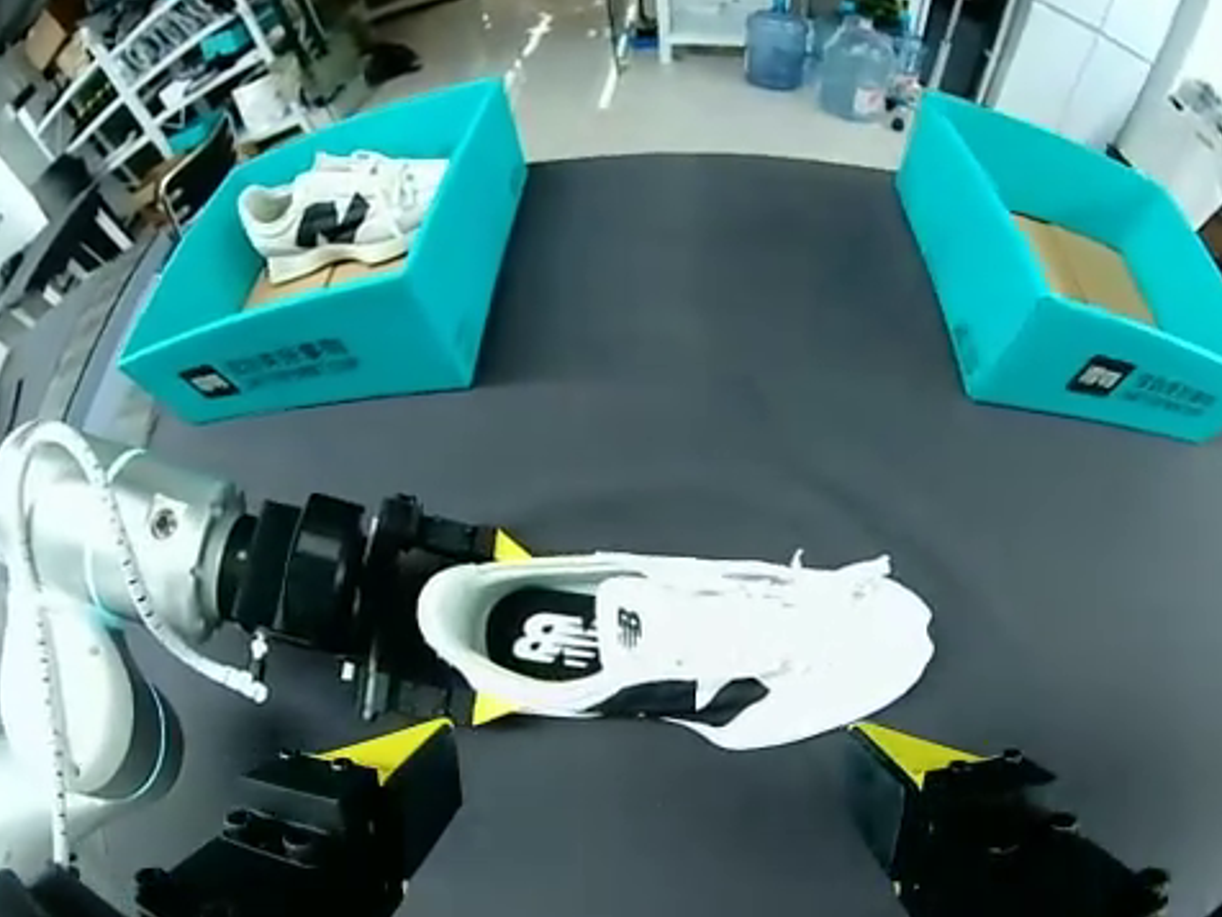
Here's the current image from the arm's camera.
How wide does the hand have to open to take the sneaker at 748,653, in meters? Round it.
0.09m
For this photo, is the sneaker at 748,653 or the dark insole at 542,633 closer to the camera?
the sneaker
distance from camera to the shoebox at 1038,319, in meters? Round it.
0.28m
